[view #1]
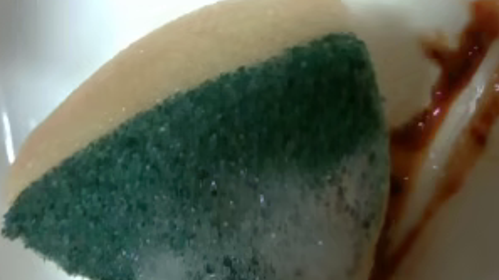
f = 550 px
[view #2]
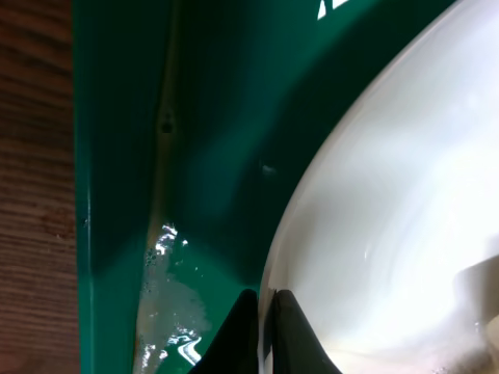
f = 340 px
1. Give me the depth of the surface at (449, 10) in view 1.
About 9.4 cm
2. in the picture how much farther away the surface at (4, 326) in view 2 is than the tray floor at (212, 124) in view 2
About 3.3 cm
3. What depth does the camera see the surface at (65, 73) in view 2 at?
About 7.6 cm
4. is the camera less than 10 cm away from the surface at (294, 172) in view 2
Yes
